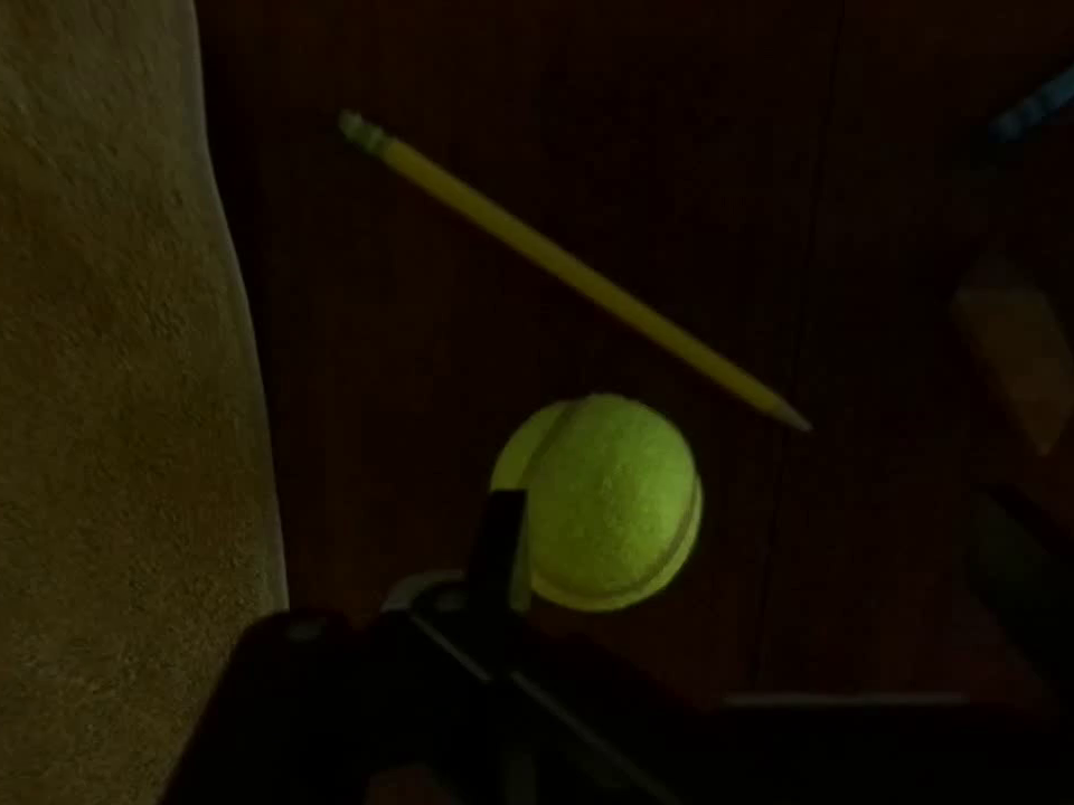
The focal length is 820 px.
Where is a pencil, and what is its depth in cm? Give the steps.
Location: (572, 274)
Endpoints: (339, 117), (811, 430)
Span in the image = √((811 − 339)² + (430 − 117)²) = 566 px
Physical span ≈ 17.9 cm
Depth = focal length × physical span / span in the image = 820 × 17.9 / 566 = 25.9 cm
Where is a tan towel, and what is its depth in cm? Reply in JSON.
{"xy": [69, 447], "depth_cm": 26.7}
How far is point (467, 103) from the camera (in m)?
0.243
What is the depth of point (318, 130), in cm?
24.5
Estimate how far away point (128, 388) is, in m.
0.262
